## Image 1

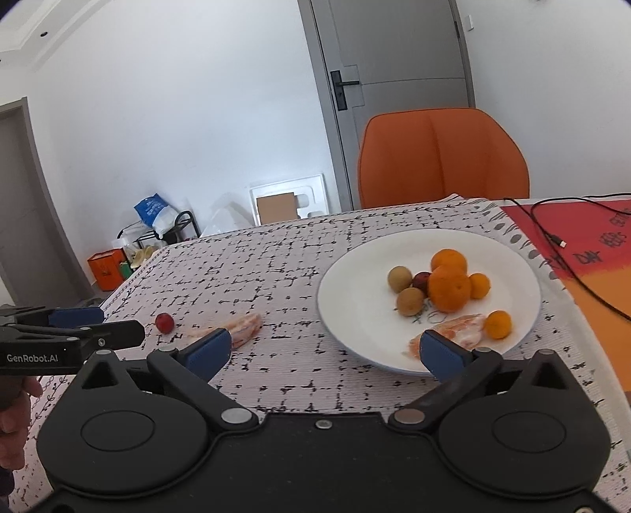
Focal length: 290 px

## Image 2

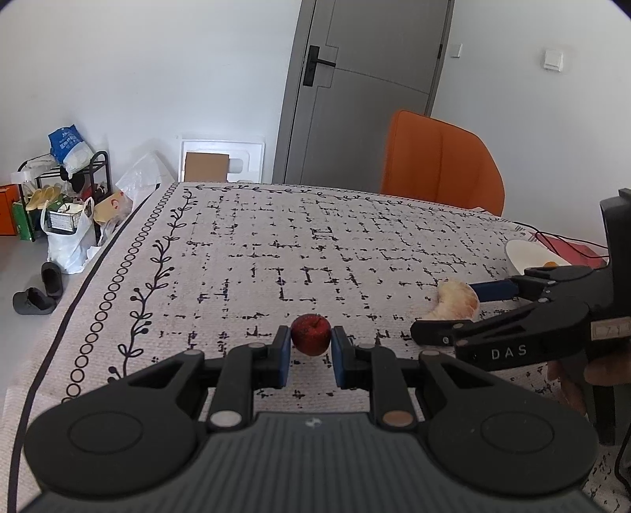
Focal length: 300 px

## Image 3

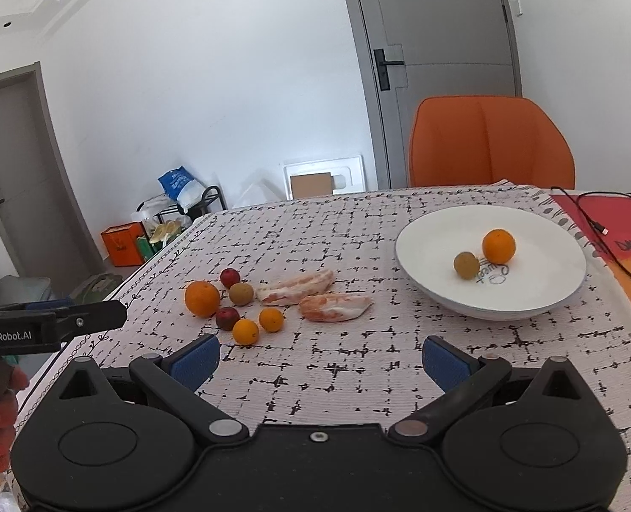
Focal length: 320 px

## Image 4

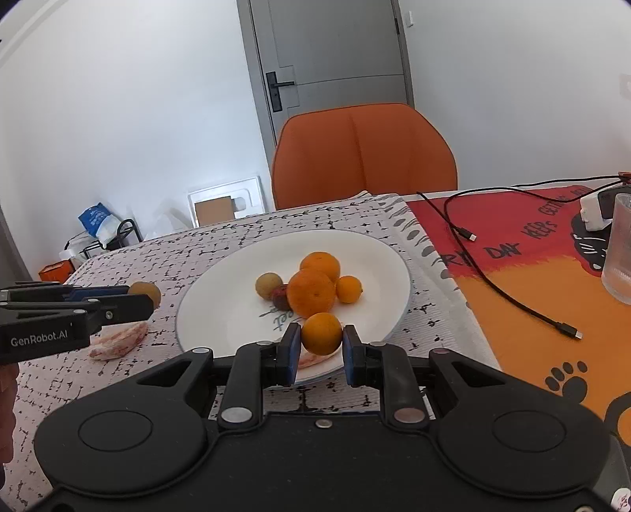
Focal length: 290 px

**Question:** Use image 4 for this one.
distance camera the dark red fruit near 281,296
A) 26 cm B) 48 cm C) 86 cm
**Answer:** A

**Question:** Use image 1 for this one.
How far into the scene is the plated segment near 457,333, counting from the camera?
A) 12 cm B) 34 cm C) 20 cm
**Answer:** C

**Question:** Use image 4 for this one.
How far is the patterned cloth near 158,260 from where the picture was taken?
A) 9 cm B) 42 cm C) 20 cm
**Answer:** B

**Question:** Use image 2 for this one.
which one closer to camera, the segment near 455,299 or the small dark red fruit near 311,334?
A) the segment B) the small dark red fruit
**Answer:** B

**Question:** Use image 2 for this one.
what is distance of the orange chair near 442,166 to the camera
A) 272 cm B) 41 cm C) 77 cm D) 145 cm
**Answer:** C

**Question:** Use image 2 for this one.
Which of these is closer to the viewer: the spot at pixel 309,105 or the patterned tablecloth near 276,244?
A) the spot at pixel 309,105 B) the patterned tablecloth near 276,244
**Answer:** B

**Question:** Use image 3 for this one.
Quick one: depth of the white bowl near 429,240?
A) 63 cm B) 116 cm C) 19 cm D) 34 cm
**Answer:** D

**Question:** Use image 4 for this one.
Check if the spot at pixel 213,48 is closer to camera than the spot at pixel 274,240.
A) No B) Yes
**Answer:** A

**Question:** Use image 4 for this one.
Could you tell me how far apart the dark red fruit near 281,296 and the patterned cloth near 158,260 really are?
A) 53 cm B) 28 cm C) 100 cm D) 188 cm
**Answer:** B

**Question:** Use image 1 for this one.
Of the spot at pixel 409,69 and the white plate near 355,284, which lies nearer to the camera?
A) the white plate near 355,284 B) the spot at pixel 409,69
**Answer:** A

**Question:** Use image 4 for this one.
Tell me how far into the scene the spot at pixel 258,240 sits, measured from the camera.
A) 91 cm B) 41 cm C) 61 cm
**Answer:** B

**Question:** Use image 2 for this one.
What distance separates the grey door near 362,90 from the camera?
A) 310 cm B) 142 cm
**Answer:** B

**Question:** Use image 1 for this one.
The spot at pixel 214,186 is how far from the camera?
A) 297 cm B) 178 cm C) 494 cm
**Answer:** B

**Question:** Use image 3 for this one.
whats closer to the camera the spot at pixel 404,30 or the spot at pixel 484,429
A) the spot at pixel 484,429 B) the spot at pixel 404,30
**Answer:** A

